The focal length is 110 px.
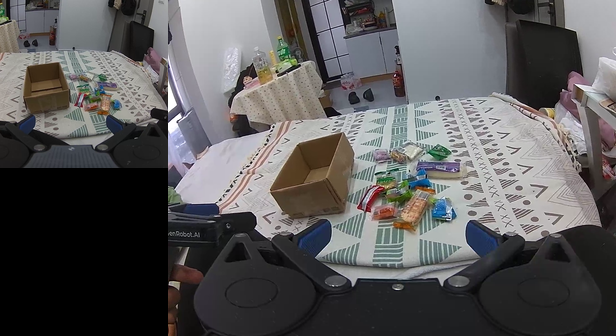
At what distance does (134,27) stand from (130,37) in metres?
0.107

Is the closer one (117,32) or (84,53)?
(84,53)

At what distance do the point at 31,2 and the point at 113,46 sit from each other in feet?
7.986

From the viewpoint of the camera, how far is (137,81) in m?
0.628

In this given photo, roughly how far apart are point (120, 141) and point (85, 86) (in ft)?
1.396

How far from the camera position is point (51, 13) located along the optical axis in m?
2.163

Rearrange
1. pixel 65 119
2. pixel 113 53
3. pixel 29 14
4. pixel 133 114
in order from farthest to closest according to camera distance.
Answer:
pixel 29 14 > pixel 113 53 > pixel 133 114 > pixel 65 119

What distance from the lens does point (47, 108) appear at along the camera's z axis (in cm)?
34.9

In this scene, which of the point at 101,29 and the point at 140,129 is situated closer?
the point at 140,129

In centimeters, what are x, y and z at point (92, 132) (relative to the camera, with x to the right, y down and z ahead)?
(3.2, 15.9, 33.3)

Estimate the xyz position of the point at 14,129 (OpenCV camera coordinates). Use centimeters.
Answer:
(-5.4, 3.6, 6.7)

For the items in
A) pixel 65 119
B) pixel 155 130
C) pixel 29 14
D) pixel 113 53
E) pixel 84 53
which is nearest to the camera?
pixel 155 130

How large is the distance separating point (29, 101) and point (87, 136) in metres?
0.220

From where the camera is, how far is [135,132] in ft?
0.265

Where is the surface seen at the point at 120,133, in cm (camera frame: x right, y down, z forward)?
(2.9, 3.8, 7.4)

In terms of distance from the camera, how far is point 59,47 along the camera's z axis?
171.3cm

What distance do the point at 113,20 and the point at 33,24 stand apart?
192.8 cm

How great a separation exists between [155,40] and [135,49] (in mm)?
340

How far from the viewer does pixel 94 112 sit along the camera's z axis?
16.21 inches

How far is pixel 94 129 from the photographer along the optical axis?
0.342 meters

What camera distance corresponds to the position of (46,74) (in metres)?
0.480

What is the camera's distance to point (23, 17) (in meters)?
2.304

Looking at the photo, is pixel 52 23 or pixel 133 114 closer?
pixel 133 114
